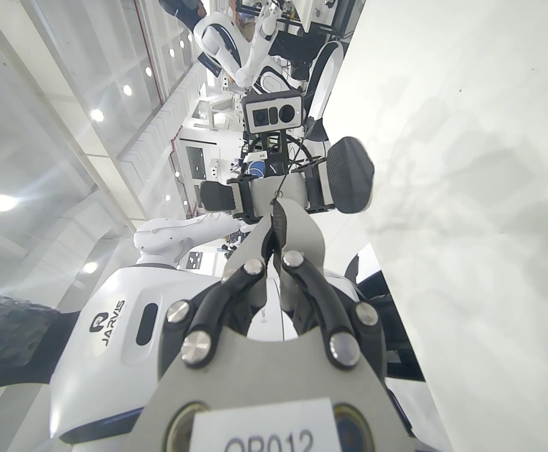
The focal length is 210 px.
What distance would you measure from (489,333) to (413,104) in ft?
0.821

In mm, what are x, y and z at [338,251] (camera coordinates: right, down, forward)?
(550, 323, 1745)

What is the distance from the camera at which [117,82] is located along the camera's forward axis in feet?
12.155

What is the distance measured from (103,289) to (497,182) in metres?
0.622

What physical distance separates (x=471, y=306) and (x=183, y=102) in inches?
253.87

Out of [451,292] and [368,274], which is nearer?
[451,292]

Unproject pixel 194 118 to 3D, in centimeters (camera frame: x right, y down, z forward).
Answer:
(-235.4, -277.0, 544.9)

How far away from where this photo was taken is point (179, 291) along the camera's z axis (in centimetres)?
41.1

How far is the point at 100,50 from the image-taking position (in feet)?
10.762

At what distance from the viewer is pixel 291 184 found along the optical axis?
0.703ft

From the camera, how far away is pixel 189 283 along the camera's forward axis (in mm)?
436

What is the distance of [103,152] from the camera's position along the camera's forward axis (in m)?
3.380

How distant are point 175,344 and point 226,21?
1.804 metres

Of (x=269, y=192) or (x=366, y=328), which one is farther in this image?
(x=269, y=192)

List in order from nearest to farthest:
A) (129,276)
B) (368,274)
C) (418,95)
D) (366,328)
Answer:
1. (366,328)
2. (418,95)
3. (129,276)
4. (368,274)

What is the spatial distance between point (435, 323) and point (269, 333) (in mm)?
288

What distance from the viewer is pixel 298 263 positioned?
85mm

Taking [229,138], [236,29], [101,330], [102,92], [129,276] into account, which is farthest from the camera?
[229,138]

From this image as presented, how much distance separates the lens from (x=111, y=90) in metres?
3.632

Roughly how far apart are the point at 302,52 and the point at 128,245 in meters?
4.827

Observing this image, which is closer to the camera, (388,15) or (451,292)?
(451,292)

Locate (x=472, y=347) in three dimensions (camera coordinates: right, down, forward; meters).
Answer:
(0.164, 0.112, 0.163)

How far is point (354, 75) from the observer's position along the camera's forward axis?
0.389 metres
